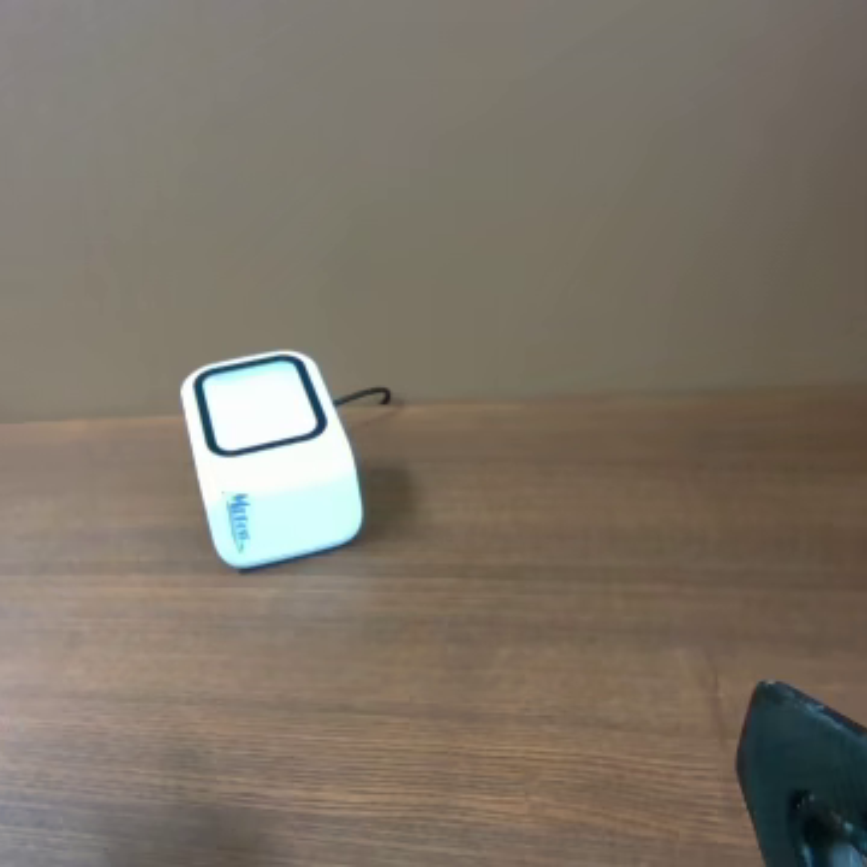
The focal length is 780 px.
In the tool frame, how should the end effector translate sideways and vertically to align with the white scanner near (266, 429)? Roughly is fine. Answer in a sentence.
The gripper should go 6 cm left and 12 cm down.
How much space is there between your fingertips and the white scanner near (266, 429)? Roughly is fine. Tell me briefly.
37 cm.
